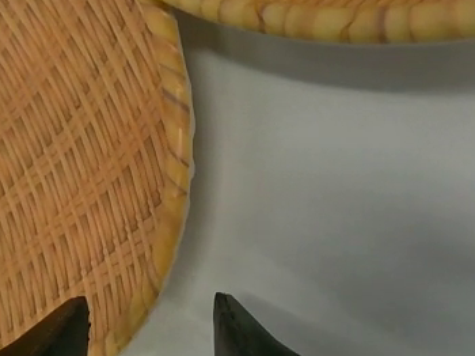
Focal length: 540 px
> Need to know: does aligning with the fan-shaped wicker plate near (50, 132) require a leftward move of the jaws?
Yes.
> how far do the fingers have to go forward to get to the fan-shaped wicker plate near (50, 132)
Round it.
8 cm.
